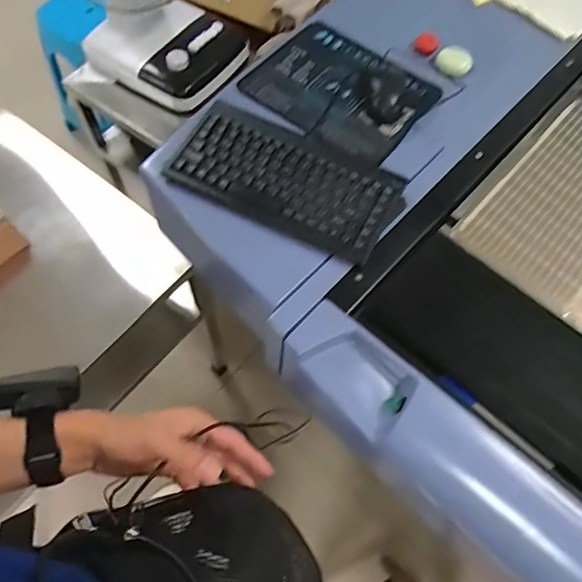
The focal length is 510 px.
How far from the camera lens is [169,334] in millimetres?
1046

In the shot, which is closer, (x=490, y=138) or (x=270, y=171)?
(x=270, y=171)

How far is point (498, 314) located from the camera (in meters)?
0.637

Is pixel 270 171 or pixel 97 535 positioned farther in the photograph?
pixel 270 171

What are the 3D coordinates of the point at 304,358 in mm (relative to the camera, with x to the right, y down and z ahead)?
(16, 80, 600)

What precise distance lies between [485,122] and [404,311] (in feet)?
1.158

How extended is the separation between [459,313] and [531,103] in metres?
0.393

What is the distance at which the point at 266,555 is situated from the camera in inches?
16.70

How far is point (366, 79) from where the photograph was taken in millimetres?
794

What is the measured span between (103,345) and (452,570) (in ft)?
3.208

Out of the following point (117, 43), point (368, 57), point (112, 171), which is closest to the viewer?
point (368, 57)

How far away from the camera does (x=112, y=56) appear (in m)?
1.136

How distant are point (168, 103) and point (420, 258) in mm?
768

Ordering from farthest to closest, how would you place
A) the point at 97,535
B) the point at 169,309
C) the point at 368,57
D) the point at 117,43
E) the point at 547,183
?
1. the point at 117,43
2. the point at 169,309
3. the point at 368,57
4. the point at 547,183
5. the point at 97,535

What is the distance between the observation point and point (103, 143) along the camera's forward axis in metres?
1.398

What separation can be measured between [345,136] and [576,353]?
41.7cm

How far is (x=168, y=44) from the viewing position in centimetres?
113.4

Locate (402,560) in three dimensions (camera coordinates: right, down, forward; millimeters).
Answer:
(282, 684, 1281)

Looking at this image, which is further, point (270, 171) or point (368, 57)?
point (368, 57)

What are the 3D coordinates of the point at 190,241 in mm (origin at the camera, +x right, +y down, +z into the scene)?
(-173, -85, 877)

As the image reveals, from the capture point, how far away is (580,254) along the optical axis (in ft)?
2.183

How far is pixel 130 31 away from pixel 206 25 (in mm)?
174

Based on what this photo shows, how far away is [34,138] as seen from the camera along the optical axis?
107.4 cm
